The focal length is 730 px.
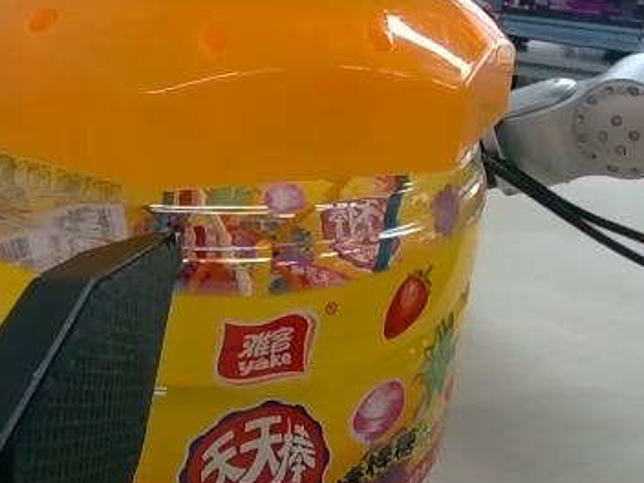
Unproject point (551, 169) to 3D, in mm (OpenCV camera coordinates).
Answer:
(122, -39, 378)

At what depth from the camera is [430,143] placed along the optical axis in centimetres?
14.0

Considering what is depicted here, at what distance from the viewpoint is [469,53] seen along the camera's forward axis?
0.465ft

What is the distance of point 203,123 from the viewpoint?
0.119 m

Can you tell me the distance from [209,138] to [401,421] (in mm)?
85

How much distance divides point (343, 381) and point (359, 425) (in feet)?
0.047

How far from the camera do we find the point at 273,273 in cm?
13.6

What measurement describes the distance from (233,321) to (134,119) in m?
0.042

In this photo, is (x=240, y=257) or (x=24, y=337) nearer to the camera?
(x=24, y=337)

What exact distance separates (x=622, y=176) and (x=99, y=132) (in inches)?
12.06

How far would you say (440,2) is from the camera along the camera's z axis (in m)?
0.143

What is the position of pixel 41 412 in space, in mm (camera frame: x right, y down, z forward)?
(-24, 15, 64)

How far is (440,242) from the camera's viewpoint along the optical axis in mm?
154

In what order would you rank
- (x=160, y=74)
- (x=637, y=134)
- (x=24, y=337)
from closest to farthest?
(x=24, y=337) < (x=160, y=74) < (x=637, y=134)

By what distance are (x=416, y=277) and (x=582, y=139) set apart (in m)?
0.243

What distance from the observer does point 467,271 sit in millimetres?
173

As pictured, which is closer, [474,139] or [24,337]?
[24,337]

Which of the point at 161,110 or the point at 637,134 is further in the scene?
the point at 637,134

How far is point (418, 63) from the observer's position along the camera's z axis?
13.1 centimetres

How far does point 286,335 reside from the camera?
14.2 cm

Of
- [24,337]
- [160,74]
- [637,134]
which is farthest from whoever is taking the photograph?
[637,134]

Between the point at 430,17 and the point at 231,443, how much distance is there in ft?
0.306

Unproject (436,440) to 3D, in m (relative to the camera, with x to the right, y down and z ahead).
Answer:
(0.031, 0.054, 0.196)
